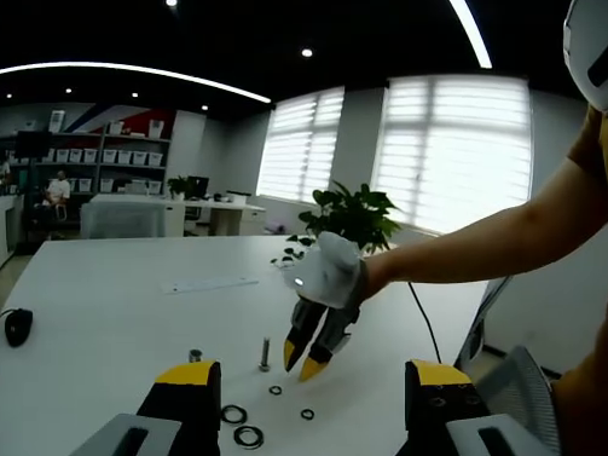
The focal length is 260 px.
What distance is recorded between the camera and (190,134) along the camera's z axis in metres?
4.702

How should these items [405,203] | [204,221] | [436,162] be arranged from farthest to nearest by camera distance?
[204,221]
[405,203]
[436,162]

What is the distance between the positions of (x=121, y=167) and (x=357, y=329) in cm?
481.4

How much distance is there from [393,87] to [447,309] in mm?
2713

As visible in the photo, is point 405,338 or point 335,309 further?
point 405,338

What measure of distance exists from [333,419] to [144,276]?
615 millimetres

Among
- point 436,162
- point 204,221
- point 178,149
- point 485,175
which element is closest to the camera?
point 485,175

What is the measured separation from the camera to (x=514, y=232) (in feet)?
0.764

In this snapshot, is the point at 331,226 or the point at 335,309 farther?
the point at 331,226

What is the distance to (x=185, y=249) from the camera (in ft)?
3.175

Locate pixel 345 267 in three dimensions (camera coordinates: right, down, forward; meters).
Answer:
(0.041, 0.040, 0.251)

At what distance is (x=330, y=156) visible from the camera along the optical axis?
3308mm

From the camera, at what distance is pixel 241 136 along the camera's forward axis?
16.384ft

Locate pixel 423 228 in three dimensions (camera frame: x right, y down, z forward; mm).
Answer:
(1147, -19, 2267)

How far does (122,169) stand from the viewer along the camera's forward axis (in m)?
3.691

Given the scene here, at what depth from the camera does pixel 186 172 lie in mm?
4800

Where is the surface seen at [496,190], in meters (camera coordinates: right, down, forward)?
(1.671, -0.376, 1.759)

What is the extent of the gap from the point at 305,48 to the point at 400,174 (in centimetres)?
210.6

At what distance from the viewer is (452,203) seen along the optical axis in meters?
2.074

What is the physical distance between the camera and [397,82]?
2.533 metres

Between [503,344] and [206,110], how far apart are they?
6189 millimetres

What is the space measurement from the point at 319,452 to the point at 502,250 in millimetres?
326

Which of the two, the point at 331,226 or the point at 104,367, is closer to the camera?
the point at 104,367
